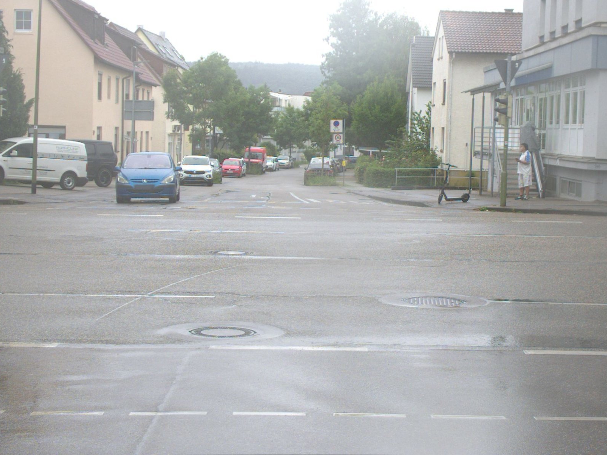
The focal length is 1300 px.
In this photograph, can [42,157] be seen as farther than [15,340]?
Yes

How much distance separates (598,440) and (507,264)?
1147 cm

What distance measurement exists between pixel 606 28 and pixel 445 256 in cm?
1800

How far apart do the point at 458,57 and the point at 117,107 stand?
65.2ft

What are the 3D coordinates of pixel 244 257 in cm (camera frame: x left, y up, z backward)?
(93, -47, -2049)

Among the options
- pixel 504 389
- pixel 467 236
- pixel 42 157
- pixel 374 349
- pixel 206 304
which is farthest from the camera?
pixel 42 157

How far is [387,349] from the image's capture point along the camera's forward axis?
12.6m

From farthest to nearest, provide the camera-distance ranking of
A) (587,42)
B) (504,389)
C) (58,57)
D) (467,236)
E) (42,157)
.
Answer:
(58,57), (42,157), (587,42), (467,236), (504,389)

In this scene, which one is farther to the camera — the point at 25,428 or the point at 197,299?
the point at 197,299

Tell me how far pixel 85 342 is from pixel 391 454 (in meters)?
5.72

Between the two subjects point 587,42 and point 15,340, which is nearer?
point 15,340

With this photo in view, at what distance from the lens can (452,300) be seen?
16.1 meters

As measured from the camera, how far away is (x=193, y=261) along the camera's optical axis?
19.9m

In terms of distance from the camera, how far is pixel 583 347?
12.9m

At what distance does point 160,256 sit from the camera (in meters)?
20.3

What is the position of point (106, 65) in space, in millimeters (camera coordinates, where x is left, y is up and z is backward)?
(10008, 8171, -65997)

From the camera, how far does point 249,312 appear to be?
48.8ft

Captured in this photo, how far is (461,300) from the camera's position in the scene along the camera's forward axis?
16.0 m

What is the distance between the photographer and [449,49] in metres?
79.5

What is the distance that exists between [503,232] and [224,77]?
5333 cm

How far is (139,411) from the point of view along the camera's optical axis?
9.29 meters

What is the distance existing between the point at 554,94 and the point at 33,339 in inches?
1440

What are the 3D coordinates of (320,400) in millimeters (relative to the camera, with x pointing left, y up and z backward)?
(-128, -1316, -9927)
